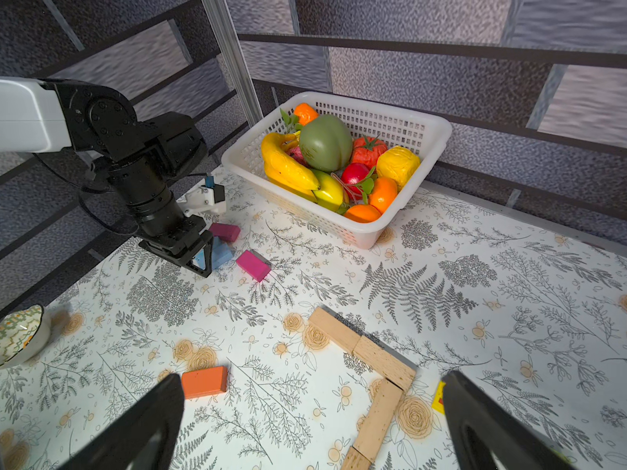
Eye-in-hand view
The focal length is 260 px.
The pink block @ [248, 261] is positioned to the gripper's left.
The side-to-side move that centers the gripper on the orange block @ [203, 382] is 14.8 cm left.
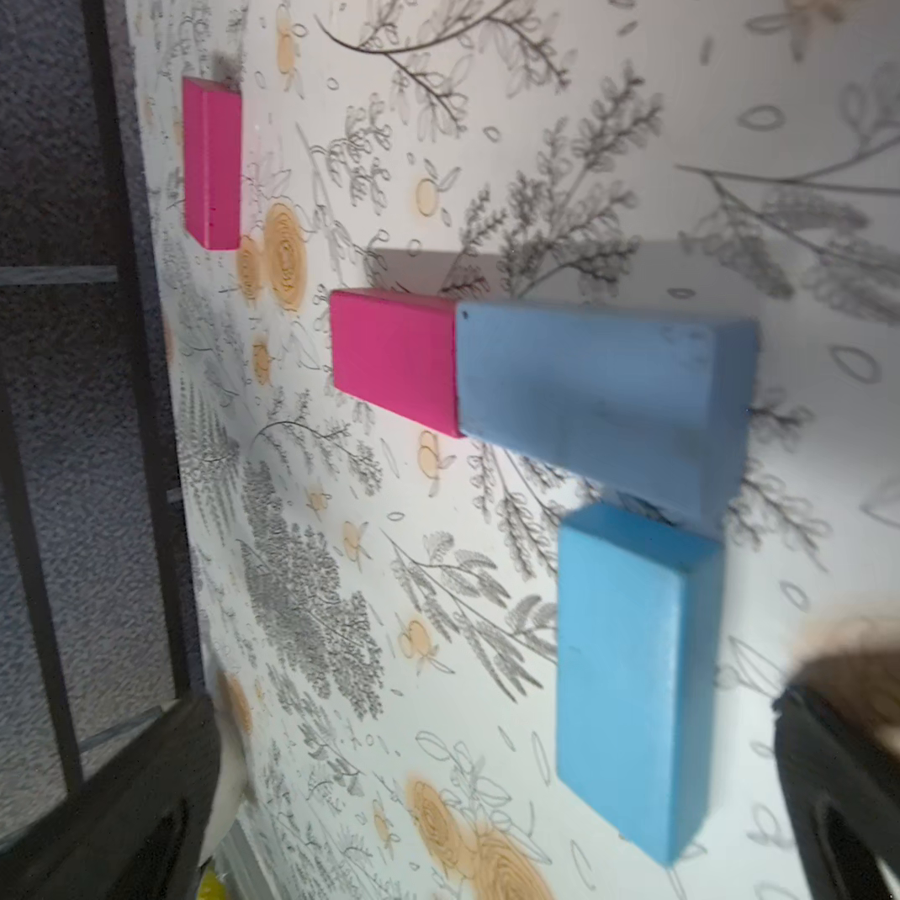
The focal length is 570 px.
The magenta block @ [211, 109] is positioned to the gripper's left.
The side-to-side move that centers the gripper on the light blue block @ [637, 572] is 2.6 cm right.
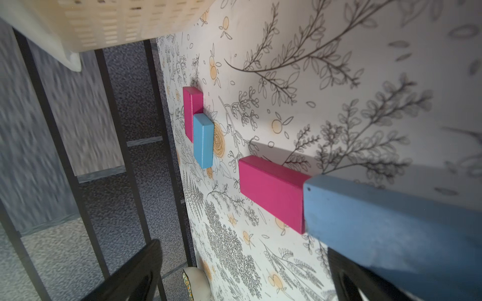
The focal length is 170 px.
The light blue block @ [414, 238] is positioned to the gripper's right.
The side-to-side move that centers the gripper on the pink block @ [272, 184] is 1.8 cm right.
